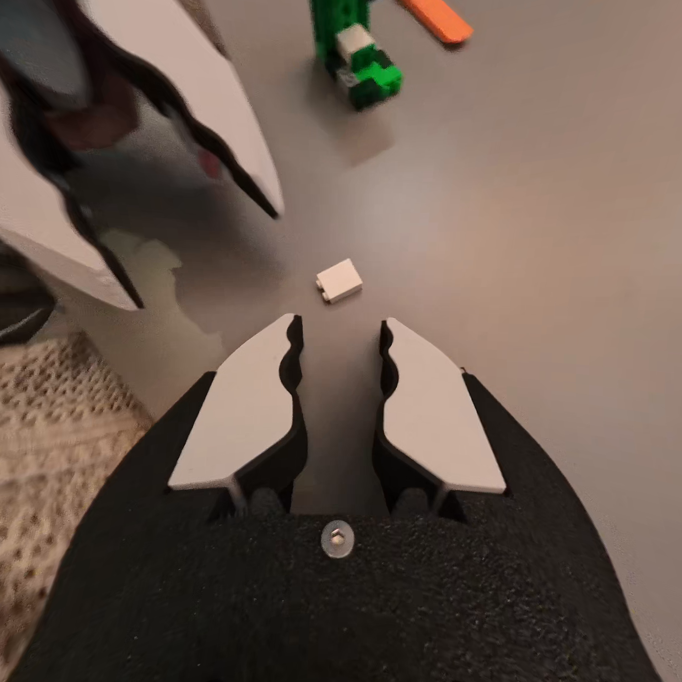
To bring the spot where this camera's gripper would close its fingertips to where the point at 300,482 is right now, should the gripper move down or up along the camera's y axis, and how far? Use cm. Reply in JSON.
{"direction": "down", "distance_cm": 7.9}

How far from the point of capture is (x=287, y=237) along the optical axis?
0.552 feet

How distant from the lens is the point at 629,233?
0.15 meters

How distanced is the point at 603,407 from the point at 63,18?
27.6 centimetres

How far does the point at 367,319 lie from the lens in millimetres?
154

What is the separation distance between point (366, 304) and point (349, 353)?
2.9 cm

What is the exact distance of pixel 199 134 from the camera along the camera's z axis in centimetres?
10.9

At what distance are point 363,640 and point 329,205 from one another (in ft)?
0.59

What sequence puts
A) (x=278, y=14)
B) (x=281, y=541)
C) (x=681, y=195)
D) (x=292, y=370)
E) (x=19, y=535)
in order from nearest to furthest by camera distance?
(x=281, y=541) < (x=292, y=370) < (x=19, y=535) < (x=681, y=195) < (x=278, y=14)

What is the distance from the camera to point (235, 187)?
0.586ft

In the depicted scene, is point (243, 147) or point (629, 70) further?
point (629, 70)

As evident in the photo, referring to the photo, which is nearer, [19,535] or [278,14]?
[19,535]

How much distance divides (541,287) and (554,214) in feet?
0.14

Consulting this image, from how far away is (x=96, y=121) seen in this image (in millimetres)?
138

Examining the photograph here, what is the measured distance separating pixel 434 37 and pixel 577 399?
0.24 metres

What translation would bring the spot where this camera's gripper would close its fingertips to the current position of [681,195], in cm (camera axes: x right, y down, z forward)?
(17.9, -6.7, 0.8)

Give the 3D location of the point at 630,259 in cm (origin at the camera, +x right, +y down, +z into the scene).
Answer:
(14.9, -4.2, 14.7)

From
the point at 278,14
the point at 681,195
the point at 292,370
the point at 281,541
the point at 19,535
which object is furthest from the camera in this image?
the point at 278,14

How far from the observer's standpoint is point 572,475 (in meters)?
0.13

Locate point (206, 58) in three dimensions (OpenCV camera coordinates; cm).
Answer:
(-4.8, -10.1, 10.2)

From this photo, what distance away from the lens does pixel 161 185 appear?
0.18 m

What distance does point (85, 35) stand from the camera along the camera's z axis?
0.11m

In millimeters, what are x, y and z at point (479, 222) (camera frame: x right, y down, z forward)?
(77, -66, 159)

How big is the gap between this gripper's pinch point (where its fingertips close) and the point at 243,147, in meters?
0.08

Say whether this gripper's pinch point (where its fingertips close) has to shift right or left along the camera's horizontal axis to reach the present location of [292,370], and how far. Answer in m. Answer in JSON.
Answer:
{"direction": "left", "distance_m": 0.017}

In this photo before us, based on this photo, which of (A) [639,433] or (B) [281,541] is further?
(A) [639,433]

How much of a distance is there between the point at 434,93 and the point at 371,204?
8.6cm
